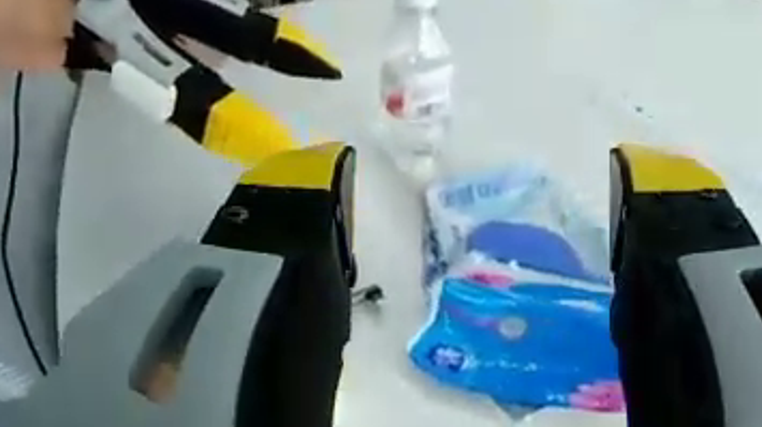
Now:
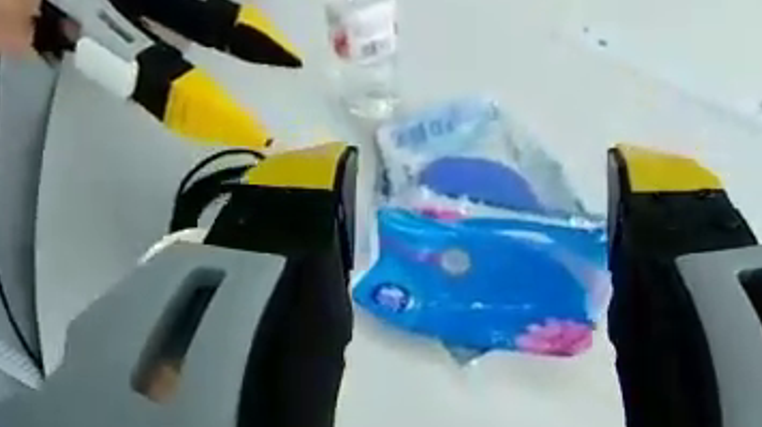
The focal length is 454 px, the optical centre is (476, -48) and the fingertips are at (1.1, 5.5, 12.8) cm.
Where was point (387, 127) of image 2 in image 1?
[435, 187]
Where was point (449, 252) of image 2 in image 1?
[507, 319]
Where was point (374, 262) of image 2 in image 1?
[431, 323]
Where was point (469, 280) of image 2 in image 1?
[524, 343]
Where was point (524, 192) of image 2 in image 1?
[570, 257]
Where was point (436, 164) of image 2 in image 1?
[484, 227]
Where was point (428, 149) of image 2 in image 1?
[475, 210]
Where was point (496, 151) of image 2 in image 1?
[543, 217]
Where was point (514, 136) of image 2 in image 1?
[560, 203]
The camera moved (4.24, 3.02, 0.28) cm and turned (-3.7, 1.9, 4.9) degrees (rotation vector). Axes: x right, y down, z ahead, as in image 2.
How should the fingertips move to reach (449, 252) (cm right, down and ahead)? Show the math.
Match in image 1: (507, 319)
Lens distortion: too large to triangulate
Depth ~ 20.4 cm
Right of the camera ~ -1.5 cm
Down from the camera ~ 16.1 cm
Offset = (right, down, depth) - fingertips = (-1.5, 16.1, 20.4) - (1.1, 5.5, 12.8) = (-2.6, 10.6, 7.6) cm
Between the fingers? no
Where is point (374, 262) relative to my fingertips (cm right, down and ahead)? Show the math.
Match in image 1: (431, 323)
Lens distortion: too large to triangulate
Depth ~ 20.4 cm
Right of the camera ~ -5.7 cm
Down from the camera ~ 17.3 cm
Offset = (right, down, depth) - fingertips = (-5.7, 17.3, 20.4) - (1.1, 5.5, 12.8) = (-6.8, 11.8, 7.6) cm
Between the fingers? no
